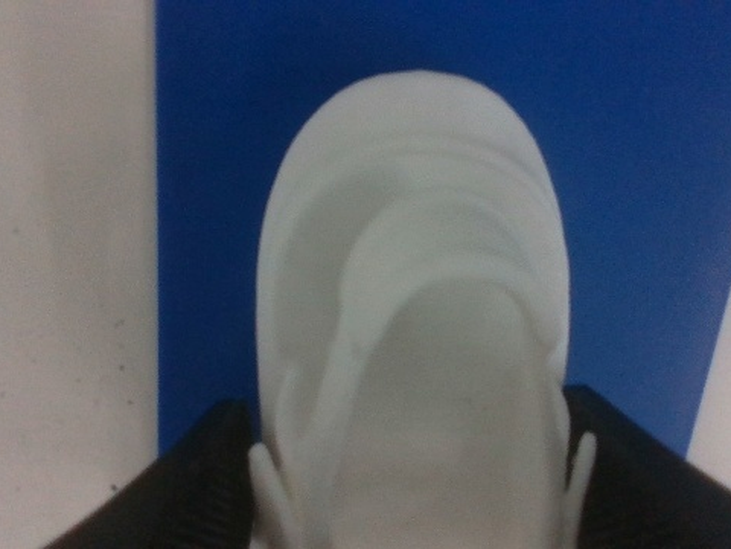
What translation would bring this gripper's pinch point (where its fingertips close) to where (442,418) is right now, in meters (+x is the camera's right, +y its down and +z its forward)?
(0.006, -0.003, 0.007)

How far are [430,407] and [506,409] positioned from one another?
14 mm

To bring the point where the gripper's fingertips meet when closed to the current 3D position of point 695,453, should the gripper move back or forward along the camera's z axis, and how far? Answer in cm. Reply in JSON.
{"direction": "forward", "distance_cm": 3.1}

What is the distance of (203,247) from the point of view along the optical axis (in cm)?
12.0

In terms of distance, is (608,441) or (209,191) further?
(209,191)

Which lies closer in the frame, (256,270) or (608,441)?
(608,441)

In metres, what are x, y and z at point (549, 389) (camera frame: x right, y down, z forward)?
(0.033, 0.021, 0.124)

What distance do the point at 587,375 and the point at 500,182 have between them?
0.150ft

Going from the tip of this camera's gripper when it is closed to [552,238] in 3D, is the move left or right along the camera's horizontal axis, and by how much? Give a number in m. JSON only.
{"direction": "right", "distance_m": 0.026}

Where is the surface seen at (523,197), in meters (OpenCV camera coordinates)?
(0.028, -0.014, 0.122)

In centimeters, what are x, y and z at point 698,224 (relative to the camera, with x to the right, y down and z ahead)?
(6.3, -0.9, 12.9)

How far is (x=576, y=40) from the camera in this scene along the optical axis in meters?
0.115

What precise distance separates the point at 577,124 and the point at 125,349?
0.089 metres

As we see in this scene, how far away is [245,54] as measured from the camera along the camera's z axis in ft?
0.362

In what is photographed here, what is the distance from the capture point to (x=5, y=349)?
122 mm

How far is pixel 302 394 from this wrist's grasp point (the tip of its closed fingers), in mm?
22

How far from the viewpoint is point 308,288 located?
121 mm

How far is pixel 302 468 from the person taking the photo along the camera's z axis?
126 mm

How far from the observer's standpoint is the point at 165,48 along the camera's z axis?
0.108 m

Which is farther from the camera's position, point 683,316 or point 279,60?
point 683,316

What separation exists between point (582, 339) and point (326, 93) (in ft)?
0.224

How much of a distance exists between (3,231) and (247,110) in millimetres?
45

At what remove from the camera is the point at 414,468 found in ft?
0.418

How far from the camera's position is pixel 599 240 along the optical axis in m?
0.128

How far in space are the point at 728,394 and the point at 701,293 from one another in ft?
0.087
